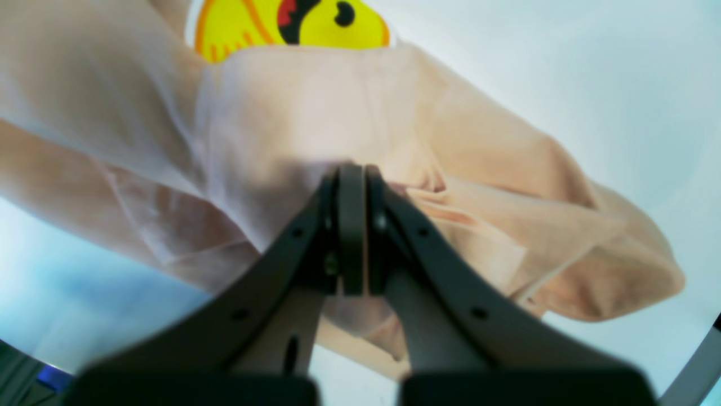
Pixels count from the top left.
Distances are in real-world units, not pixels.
[INFO] pixel (605, 142) to pixel (418, 385) dist: 206 millimeters.
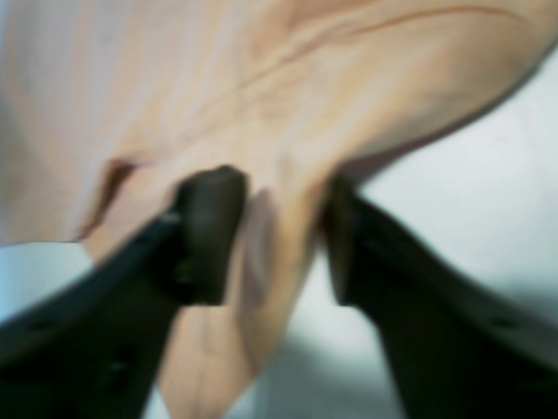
[INFO] pixel (505, 234) to pixel (501, 46) dist: 57 millimeters.
